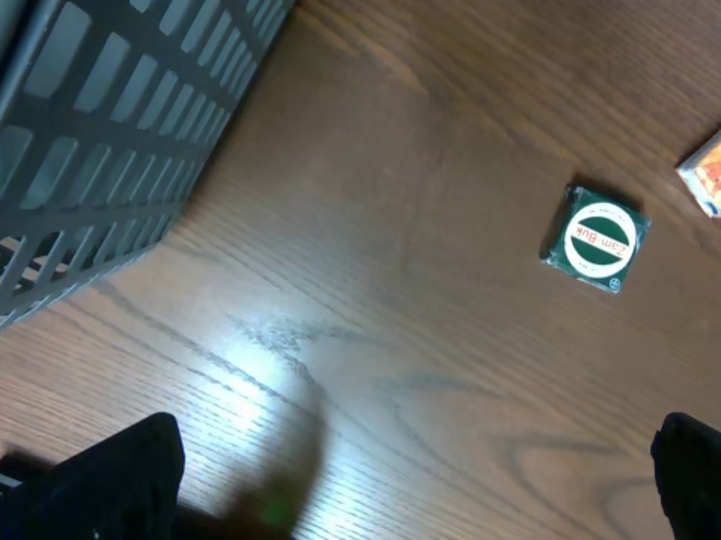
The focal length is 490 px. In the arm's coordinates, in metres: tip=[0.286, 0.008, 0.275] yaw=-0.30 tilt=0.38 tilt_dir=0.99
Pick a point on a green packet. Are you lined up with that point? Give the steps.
Green packet: at (593, 248)
Going straight down, the gripper lands at: (372, 280)
Offset right in the image ≈ 0.163 m
Offset up in the image ≈ 0.025 m
Image right, in the arm's axes = (cos(yaw), sin(yaw)) = (cos(-0.30), sin(-0.30)) = (0.955, -0.296)
Image up, in the arm's axes = (-sin(yaw), cos(yaw)) = (0.296, 0.955)
Move = offset right * image right + offset up * image up = 0.163 * (0.955, -0.296) + 0.025 * (0.296, 0.955) = (0.163, -0.024) m
Goal = tip + move = (0.286, 0.008) + (0.163, -0.024) = (0.449, -0.016) m
Distance to move = sqrt(0.163^2 + (-0.024)^2) = 0.165 m
Lined up (within 0.02 m)? 0.165 >= 0.02, so no
